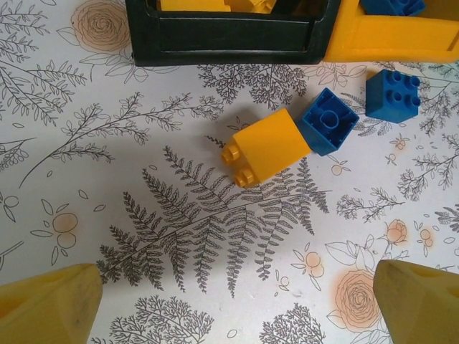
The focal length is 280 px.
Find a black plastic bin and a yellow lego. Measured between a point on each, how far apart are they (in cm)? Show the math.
Black plastic bin: at (168, 39), depth ≈ 14.9 cm
Yellow lego: at (270, 145), depth ≈ 16.1 cm
Difference across the image ≈ 7.9 cm
Depth difference = 16.1 - 14.9 = 1.2 cm
Distance = √(difference across the image² + depth difference²) = √(7.9² + 1.2²) = 8.0 cm
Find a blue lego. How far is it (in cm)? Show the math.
Location: (328, 121)
Edges: (308, 109), (343, 140)
Span in the image = √((343 - 308)² + (140 - 109)²) = 47 px
Physical span ≈ 3.2 cm
Depth = focal length · physical span / span in the image = 280 · 3.2 / 47 = 19.1 cm
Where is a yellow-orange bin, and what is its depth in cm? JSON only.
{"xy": [426, 37], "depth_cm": 19.5}
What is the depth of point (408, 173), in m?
0.220
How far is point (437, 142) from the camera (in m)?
0.232
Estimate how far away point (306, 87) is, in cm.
21.2
